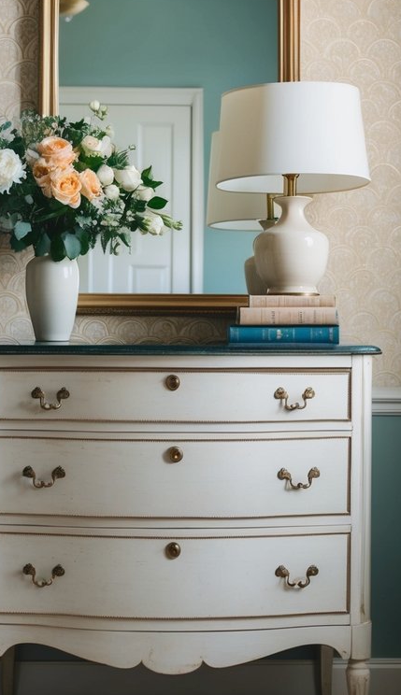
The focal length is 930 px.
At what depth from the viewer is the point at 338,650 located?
218 centimetres

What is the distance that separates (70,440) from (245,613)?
547mm

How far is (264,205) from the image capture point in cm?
253

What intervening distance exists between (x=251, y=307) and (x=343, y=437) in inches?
14.3

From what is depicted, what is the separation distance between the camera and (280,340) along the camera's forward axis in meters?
2.17

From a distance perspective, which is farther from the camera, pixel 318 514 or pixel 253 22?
pixel 253 22

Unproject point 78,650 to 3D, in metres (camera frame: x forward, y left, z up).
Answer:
(2.11, 0.28, -0.68)

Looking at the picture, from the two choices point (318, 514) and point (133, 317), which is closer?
point (318, 514)

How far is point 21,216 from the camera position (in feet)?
7.40

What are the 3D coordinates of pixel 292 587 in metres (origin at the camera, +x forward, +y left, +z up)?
(2.13, -0.20, -0.54)

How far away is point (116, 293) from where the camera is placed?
253 cm

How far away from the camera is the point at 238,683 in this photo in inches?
102

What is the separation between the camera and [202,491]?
6.84ft

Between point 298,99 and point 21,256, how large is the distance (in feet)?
2.89

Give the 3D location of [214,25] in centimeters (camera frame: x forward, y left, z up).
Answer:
(253, -4, 89)

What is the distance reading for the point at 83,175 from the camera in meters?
2.16

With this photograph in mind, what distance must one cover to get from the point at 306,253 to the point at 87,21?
908 millimetres

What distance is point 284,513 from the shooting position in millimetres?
2118

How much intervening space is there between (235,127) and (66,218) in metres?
0.47

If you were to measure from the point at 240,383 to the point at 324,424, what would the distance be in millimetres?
218

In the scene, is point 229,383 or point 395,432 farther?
point 395,432
